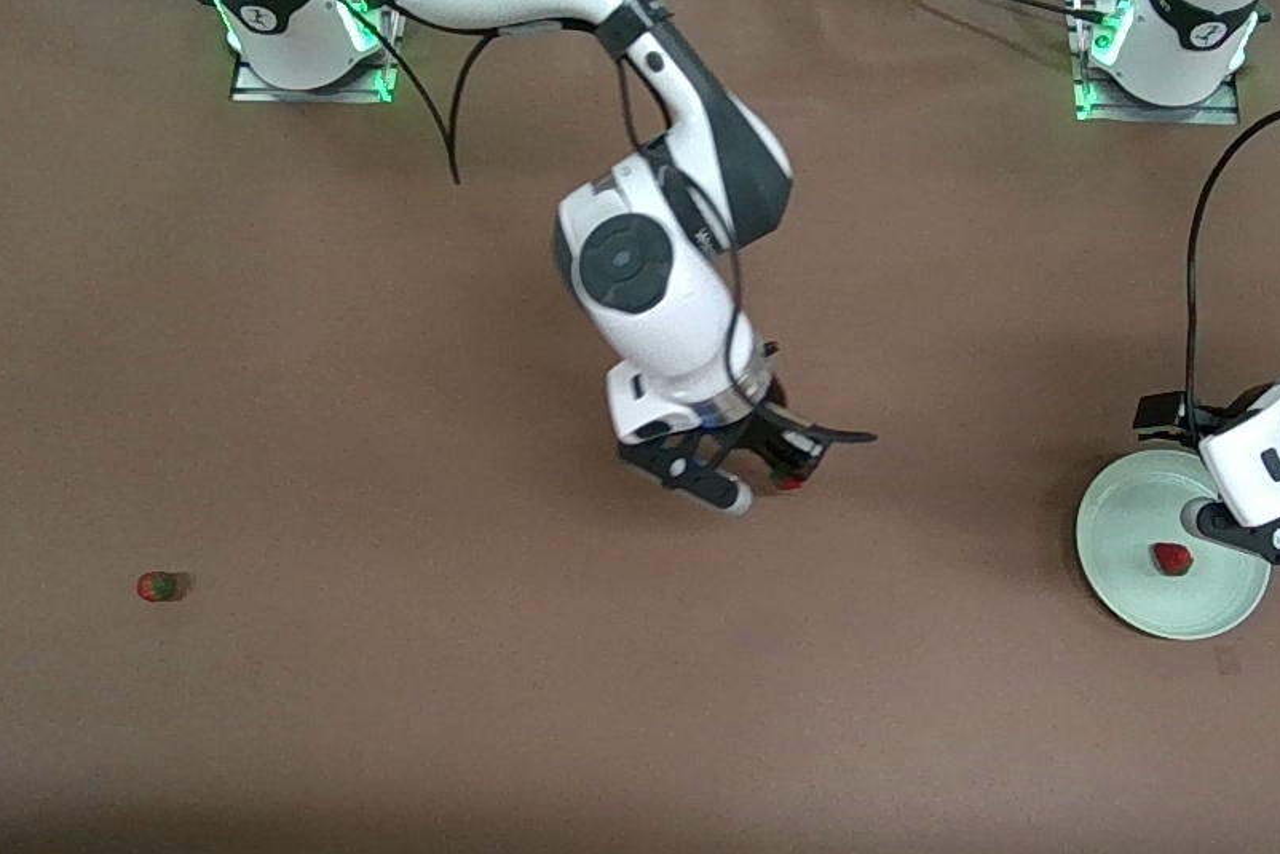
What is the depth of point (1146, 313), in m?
1.16
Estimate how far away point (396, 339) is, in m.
1.16
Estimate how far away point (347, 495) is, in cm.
109.7
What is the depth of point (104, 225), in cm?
120.7
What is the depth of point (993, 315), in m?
1.16
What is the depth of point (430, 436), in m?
1.12
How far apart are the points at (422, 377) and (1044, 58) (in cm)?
83.8
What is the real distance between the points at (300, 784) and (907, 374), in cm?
74.4
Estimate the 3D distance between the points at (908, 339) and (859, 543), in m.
0.24
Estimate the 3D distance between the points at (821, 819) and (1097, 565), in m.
0.38
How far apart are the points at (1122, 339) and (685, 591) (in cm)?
55.8
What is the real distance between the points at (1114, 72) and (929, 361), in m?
0.45
